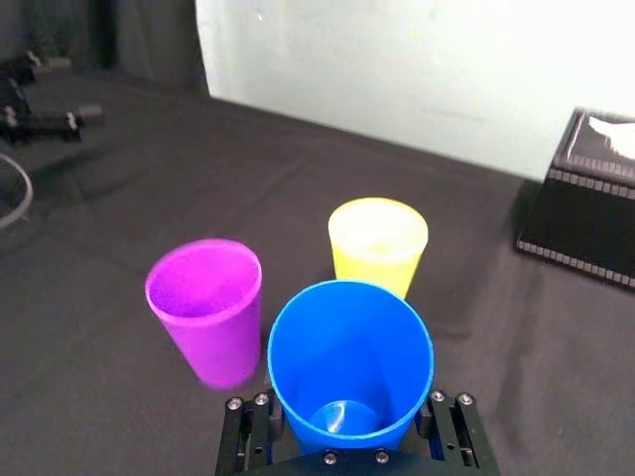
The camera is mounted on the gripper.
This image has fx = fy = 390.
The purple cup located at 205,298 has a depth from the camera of 262 mm.
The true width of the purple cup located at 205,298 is 56 mm.
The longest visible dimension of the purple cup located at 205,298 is 92 mm.
